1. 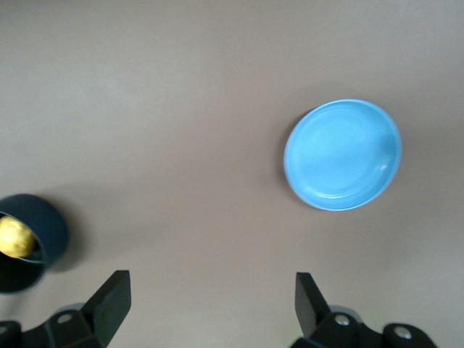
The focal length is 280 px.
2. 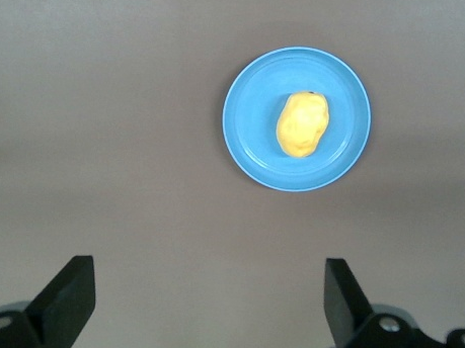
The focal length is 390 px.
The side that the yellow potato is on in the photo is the right.
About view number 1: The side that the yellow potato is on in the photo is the left.
